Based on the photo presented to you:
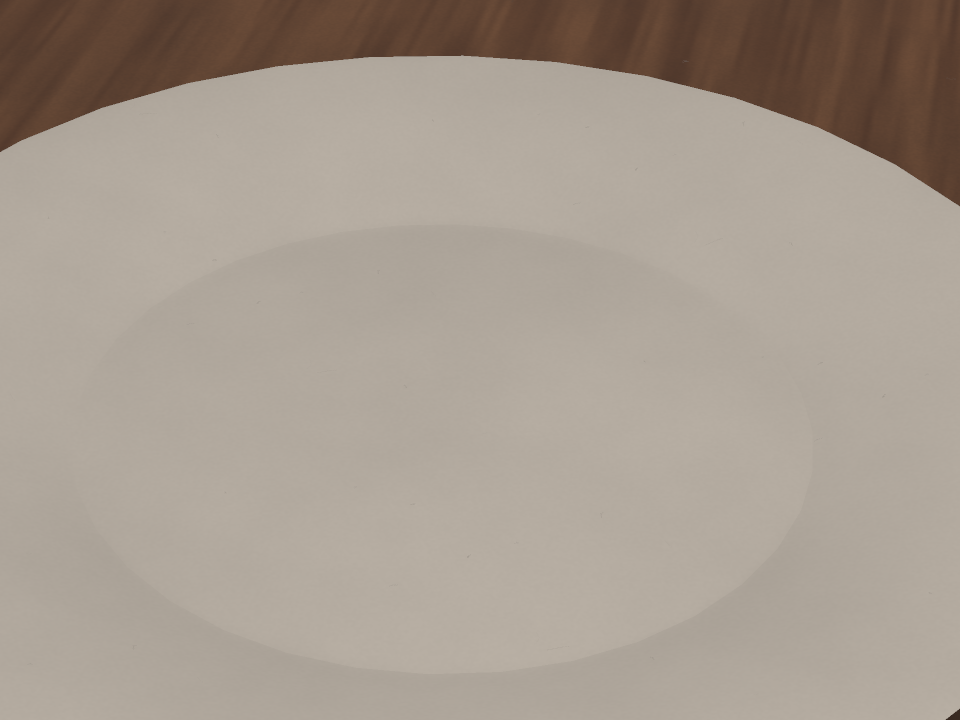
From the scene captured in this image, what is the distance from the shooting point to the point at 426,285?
463 millimetres

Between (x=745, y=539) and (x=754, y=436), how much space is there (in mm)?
29

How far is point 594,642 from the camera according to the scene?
1.247ft

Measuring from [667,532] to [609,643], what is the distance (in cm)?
3.0

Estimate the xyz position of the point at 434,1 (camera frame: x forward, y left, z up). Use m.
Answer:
(0.571, 0.011, 0.086)

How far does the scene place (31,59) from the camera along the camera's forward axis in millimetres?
544

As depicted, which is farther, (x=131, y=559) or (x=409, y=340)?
(x=409, y=340)

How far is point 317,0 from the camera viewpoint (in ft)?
1.872

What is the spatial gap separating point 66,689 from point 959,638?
137 mm

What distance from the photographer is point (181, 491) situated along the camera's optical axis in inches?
16.13

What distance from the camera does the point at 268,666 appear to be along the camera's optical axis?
0.371 meters

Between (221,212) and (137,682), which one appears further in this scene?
(221,212)

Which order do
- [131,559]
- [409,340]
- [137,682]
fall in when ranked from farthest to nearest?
[409,340] → [131,559] → [137,682]

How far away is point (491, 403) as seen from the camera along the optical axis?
43.2 cm

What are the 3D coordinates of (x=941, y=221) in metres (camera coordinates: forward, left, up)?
(0.464, -0.090, 0.027)

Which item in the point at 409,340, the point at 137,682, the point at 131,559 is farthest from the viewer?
the point at 409,340

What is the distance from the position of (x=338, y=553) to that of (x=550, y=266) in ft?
0.316

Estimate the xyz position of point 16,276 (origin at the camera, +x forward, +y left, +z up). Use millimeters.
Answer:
(451, 88, 16)

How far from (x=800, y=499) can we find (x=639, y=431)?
3.3cm

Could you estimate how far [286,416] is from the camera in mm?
428

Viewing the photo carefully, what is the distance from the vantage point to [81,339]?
443mm

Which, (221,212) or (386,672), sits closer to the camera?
(386,672)

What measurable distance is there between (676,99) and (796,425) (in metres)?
0.101
